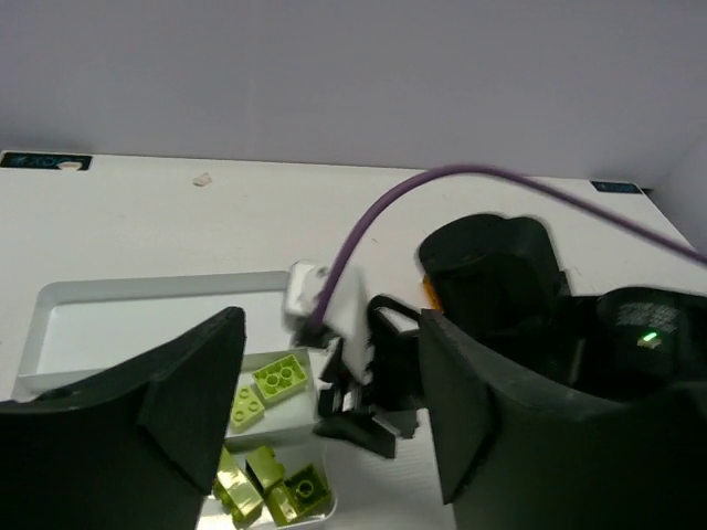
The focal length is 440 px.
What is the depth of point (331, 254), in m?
0.587
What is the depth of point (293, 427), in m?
0.416
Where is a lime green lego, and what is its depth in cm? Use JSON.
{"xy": [281, 380], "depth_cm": 43.7}
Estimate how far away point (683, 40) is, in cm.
64.4
